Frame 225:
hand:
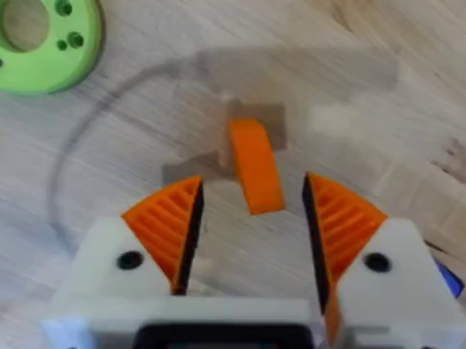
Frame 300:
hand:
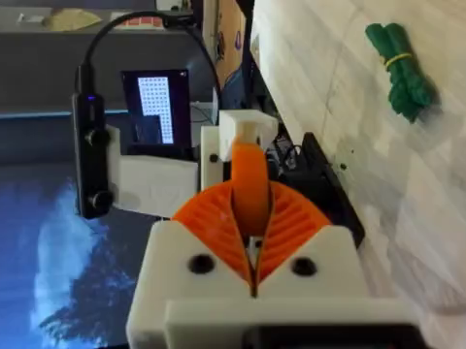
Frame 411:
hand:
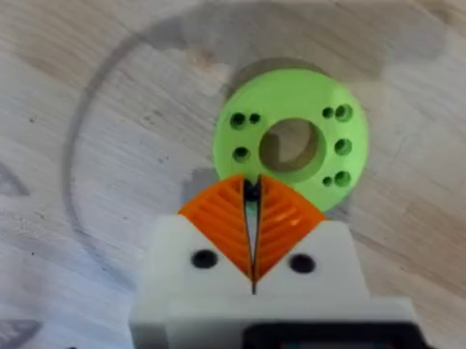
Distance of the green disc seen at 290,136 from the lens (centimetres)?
About 21.1 centimeters.
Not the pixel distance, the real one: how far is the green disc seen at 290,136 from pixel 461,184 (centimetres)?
About 12.1 centimeters, straight-line.
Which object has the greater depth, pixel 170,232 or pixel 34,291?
pixel 34,291
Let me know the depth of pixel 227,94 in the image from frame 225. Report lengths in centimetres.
Roughly 25.6 centimeters.
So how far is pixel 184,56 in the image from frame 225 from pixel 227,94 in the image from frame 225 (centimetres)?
About 3.9 centimeters, straight-line.
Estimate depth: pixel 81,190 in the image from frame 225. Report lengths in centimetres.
The camera is 26.5 centimeters from pixel 81,190 in the image from frame 225.
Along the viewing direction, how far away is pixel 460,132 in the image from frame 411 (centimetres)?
21.7 centimeters.
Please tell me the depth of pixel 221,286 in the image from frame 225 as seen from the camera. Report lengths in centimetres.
The depth is 29.7 centimeters.
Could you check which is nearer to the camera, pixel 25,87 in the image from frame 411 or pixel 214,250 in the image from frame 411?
I'd say pixel 214,250 in the image from frame 411.
